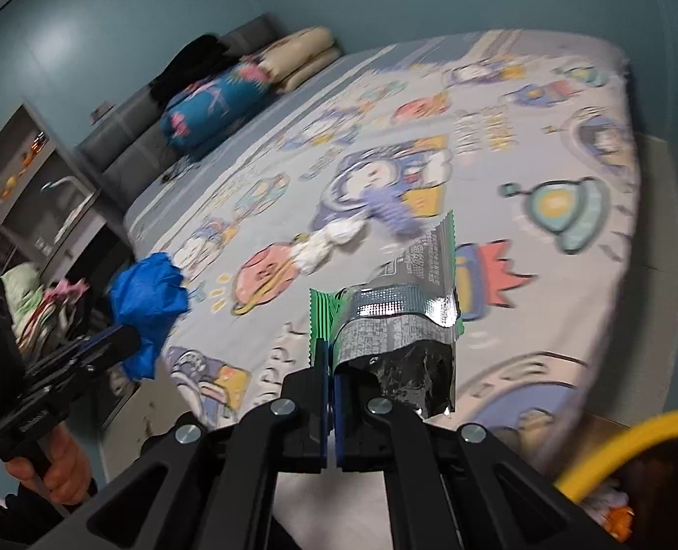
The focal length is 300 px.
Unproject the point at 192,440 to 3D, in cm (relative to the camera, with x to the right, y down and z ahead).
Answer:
(-3.7, 4.3, 6.3)

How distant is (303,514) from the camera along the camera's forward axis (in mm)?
249

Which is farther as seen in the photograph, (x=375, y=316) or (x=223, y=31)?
(x=223, y=31)

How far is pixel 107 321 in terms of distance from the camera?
1499mm

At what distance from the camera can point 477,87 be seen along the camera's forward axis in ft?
2.077

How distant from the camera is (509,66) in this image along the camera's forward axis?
0.637 m

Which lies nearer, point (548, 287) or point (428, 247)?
point (428, 247)

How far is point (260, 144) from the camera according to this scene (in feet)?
3.550

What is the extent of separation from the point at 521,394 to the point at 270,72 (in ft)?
6.154

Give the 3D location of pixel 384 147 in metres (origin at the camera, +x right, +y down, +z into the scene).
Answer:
(0.104, -0.287, 0.636)

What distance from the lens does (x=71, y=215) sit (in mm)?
1270

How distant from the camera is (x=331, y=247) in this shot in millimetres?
502

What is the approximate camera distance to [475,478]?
53mm

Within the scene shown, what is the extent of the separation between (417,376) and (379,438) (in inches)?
1.23

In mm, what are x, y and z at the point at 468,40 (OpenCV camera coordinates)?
(617, -1086, 996)

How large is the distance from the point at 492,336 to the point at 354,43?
7.010ft

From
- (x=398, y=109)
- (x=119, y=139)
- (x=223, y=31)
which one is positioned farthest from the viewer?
(x=223, y=31)

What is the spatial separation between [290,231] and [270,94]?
4.692ft

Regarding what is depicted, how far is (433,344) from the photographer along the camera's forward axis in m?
0.096

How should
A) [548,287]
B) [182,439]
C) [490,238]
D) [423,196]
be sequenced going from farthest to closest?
[423,196]
[490,238]
[548,287]
[182,439]

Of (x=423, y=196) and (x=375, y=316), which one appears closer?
(x=375, y=316)

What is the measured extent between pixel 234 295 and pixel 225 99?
130.8cm

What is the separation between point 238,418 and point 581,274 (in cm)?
47.0
